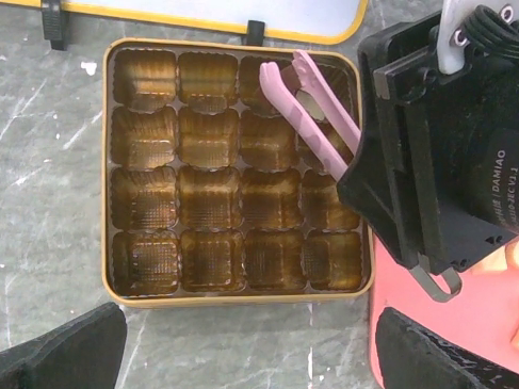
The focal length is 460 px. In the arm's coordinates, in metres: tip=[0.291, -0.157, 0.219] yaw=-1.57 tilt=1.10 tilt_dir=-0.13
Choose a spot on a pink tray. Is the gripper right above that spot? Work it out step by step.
Pink tray: pixel (476, 320)
Where the gripper would land: (193, 332)
Offset right in the image ≈ 0.236 m
Offset up in the image ≈ 0.014 m
Image right, in the arm's axes = (cos(yaw), sin(yaw)) = (cos(-1.57), sin(-1.57)) = (0.001, -1.000)
Image up, in the arm's axes = (-sin(yaw), cos(yaw)) = (1.000, 0.001)
Move = offset right * image right + offset up * image up = 0.236 * (0.001, -1.000) + 0.014 * (1.000, 0.001) = (0.014, -0.236) m
New position = tip + move = (0.291, -0.157) + (0.014, -0.236) = (0.305, -0.393) m
Length of the move = sqrt(0.014^2 + (-0.236)^2) = 0.236 m
Lined up (within 0.02 m)? 0.236 >= 0.02, so no
